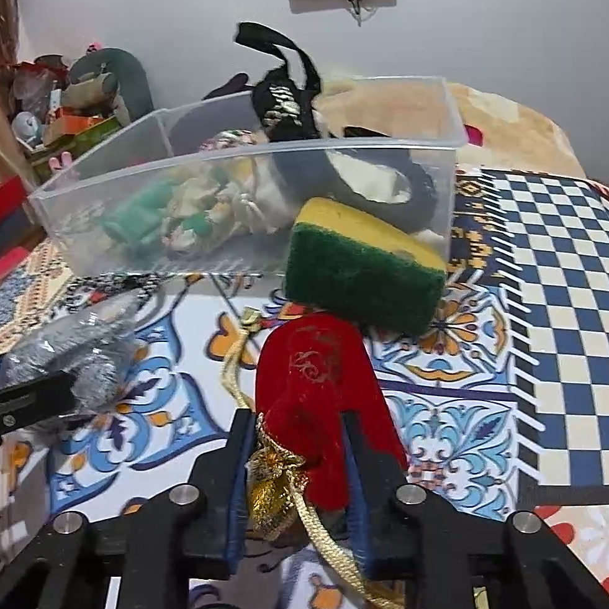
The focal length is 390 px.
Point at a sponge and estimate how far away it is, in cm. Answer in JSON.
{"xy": [365, 272], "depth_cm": 14.4}
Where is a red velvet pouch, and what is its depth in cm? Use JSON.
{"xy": [316, 390], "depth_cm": 11.1}
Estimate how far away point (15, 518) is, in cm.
12.7
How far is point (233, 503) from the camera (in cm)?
7.8
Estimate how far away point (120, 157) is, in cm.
27.1
